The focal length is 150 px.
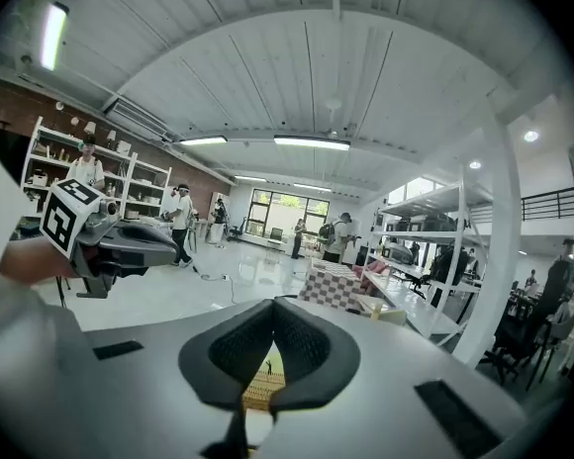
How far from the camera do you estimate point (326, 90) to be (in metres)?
1.378

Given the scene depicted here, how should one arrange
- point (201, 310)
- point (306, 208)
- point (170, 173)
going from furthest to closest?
point (306, 208) > point (170, 173) > point (201, 310)

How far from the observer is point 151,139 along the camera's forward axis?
8.045 feet

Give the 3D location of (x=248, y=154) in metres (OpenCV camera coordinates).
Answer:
(-1.015, -2.024, 3.687)

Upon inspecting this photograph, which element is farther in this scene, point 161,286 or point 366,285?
point 366,285

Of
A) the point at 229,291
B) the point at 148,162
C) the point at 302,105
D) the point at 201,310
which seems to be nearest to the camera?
the point at 201,310

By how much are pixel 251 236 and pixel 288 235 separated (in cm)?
133.0

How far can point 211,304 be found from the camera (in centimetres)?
171.5

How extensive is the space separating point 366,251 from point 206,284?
16.919 ft

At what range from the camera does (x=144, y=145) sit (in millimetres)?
2412

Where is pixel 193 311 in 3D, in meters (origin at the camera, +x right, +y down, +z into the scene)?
(-1.084, 0.981, 1.459)

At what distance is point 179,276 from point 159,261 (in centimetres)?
259.4

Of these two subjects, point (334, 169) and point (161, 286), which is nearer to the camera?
point (161, 286)

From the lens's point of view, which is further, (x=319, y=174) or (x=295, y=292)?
(x=319, y=174)

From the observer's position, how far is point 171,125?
90.34 inches

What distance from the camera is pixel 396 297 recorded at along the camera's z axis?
1.600 m

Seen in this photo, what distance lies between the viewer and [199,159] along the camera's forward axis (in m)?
4.302

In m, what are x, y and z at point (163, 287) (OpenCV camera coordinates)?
(-1.691, 0.830, 1.628)

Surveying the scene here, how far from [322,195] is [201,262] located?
4279 millimetres

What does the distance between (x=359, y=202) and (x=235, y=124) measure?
480.0 cm

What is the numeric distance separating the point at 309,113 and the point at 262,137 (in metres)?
0.978

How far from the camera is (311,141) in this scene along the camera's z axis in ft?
6.684

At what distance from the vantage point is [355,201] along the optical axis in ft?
17.332
